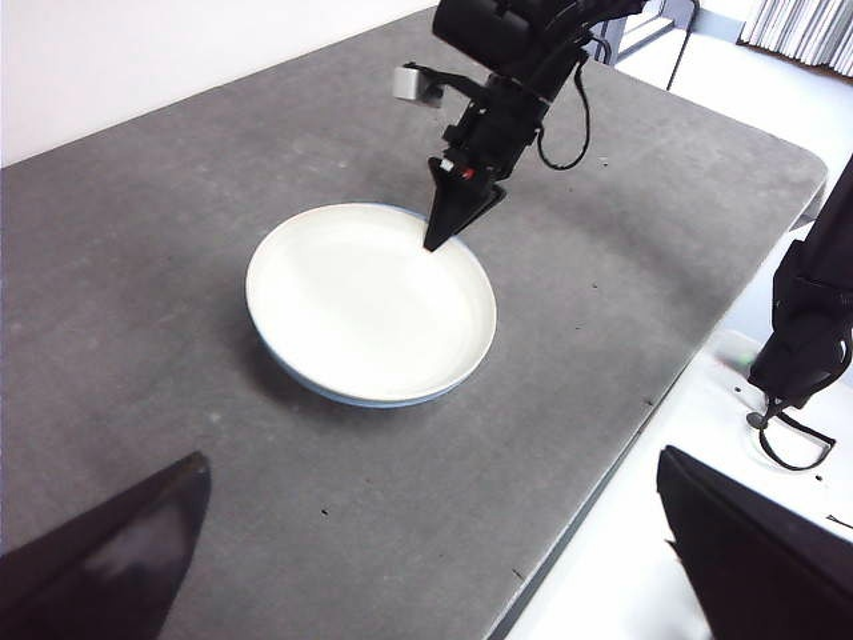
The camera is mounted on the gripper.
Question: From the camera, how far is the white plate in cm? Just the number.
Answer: 54.6

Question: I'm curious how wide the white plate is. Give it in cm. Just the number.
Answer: 21.8

